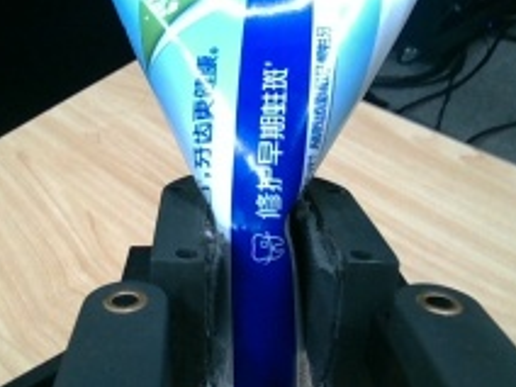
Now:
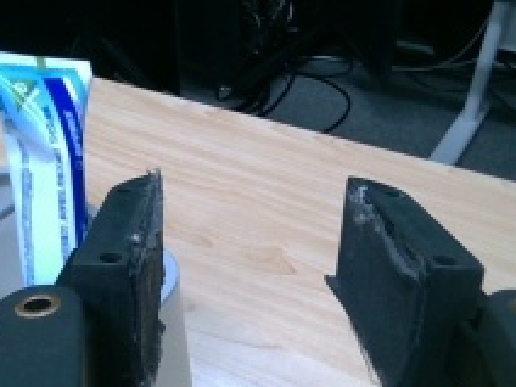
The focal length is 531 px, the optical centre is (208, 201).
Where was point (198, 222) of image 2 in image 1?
hidden
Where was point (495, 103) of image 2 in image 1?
out of view
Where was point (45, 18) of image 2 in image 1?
out of view
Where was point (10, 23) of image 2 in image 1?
out of view
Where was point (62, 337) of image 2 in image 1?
on the gripper
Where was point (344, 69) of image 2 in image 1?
out of view
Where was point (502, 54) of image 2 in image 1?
out of view
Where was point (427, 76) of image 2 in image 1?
out of view
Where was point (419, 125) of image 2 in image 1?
out of view
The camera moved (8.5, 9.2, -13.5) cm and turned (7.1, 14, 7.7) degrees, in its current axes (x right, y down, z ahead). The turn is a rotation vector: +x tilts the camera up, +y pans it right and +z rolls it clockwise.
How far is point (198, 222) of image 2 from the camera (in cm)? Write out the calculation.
Match in image 1: hidden, so can't triangulate
Depth by eye ≈ 42.2 cm
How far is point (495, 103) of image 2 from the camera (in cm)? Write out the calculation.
Match in image 1: out of view, so can't triangulate
Depth by eye ≈ 170.3 cm
